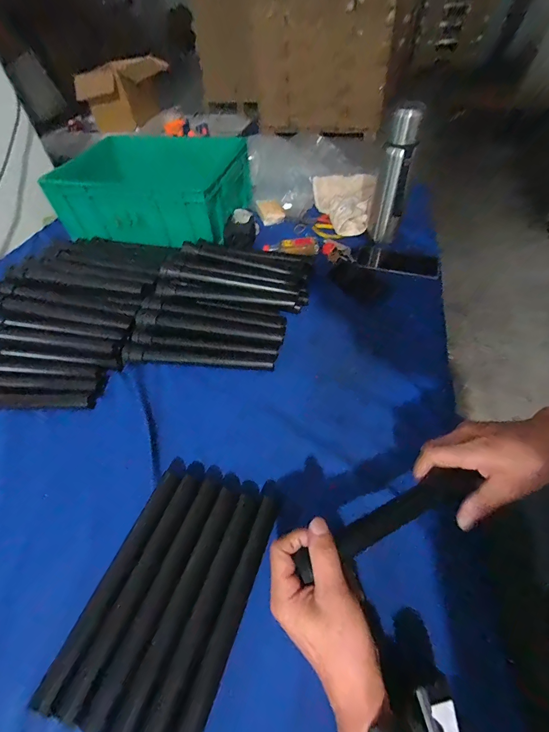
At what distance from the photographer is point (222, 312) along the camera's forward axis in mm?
576

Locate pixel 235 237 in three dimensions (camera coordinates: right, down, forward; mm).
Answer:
(-84, -279, 712)

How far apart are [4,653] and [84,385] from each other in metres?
0.322

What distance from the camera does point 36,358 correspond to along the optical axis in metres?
0.555

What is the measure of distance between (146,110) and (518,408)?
1935 millimetres

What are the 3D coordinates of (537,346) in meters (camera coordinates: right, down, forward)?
(1.180, -0.086, 1.461)

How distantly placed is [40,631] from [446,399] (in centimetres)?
56.6

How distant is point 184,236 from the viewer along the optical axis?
0.731 metres

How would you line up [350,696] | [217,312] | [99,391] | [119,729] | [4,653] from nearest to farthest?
[350,696] < [119,729] < [4,653] < [99,391] < [217,312]

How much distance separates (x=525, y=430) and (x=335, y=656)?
0.269m

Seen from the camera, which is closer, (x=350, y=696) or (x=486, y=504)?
(x=350, y=696)

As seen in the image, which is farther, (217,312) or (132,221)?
(132,221)

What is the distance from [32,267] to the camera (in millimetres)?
610

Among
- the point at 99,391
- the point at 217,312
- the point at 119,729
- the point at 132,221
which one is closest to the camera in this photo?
the point at 119,729

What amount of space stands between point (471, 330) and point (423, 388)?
48.02 inches

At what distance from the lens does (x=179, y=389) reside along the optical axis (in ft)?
1.686

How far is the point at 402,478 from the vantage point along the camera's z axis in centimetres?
40.3

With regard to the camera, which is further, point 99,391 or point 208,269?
point 208,269

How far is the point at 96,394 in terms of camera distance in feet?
1.685

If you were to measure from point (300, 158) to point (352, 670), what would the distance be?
104.6 centimetres

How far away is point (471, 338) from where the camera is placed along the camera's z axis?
1487 millimetres

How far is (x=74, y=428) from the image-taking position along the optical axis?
19.23 inches

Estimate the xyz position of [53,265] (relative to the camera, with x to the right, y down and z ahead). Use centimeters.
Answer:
(-41.9, -19.1, 61.9)
